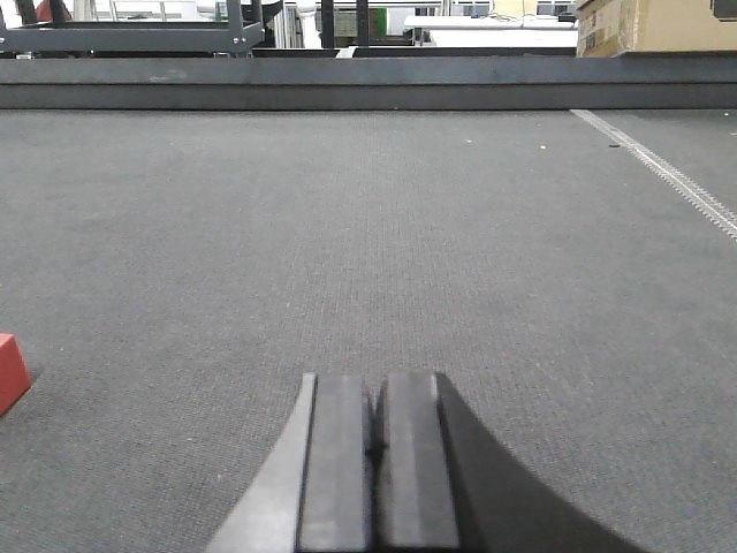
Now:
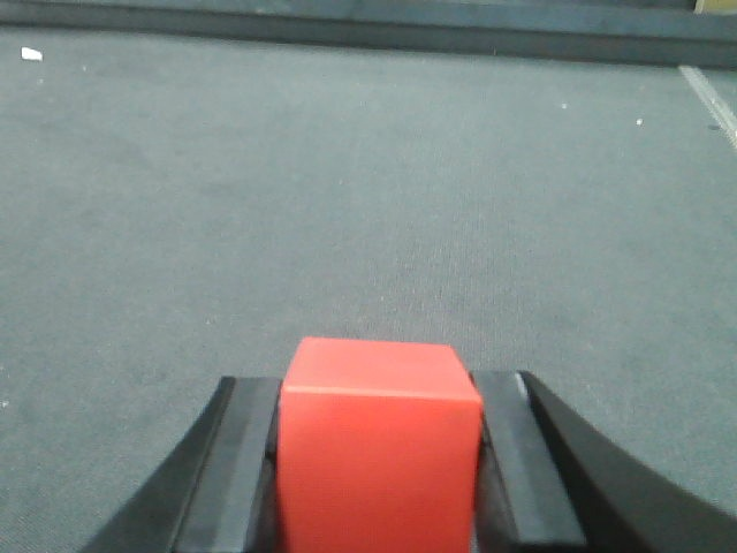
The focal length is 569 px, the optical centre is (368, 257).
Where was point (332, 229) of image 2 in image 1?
[228, 249]
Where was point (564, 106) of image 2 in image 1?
[469, 141]
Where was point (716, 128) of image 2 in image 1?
[617, 146]
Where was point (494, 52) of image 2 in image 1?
[395, 107]
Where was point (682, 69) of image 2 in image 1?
[573, 111]
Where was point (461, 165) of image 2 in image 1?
[370, 188]
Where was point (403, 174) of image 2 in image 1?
[309, 199]
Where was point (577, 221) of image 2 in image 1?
[498, 223]
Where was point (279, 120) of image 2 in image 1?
[171, 166]
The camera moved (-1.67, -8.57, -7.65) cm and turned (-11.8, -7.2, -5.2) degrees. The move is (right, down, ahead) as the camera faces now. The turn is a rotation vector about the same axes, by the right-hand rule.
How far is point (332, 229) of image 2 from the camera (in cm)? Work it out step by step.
Match in image 1: (228, 249)
Lens distortion: small
Without the rotation = (228, 249) rotated by (11.8, 7.2, 5.2) degrees = (306, 122)
Shift in y = 122 - 229 = -107 px
Pixels from centre = 122 - 257 = -135 px
Depth = (focal length * move down - pixels from centre * move ahead) / shift = (569 * (-8.57) - (-135) * (-7.65)) / (-107) = (-4876.33 - 1032.75) / (-107) = -5909.08 / (-107) = 55.2 cm
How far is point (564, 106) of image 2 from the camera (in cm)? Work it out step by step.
Match in image 1: (469, 141)
Lens distortion: small
Without the rotation = (469, 141) rotated by (11.8, 7.2, 5.2) degrees = (571, 20)
Shift in y = 20 - 106 = -86 px
Pixels from centre = 20 - 257 = -237 px
Depth = (focal length * move down - pixels from centre * move ahead) / shift = (569 * (-8.57) - (-237) * (-7.65)) / (-86) = (-4876.33 - 1813.05) / (-86) = -6689.38 / (-86) = 77.8 cm
